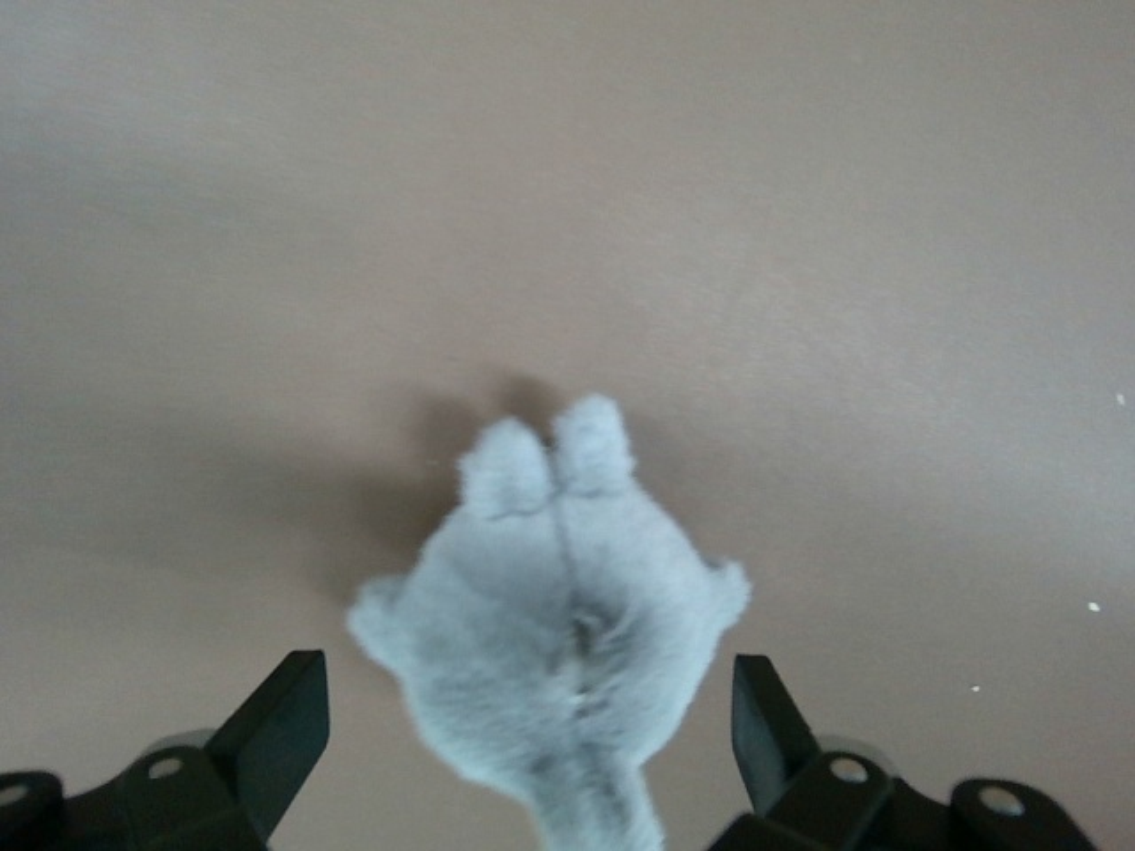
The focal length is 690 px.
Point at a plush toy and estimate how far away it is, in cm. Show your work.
Pixel: (550, 633)
Edges: (459, 774), (671, 522)
Apparent size = sqrt((671 - 459)^2 + (774 - 522)^2) = 329 px
True size: about 8.4 cm
Depth = focal length * true size / apparent size = 690 * 8.4 / 329 = 17.6 cm
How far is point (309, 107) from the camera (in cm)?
18.7
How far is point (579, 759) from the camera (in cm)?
16.8
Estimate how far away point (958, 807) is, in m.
0.097
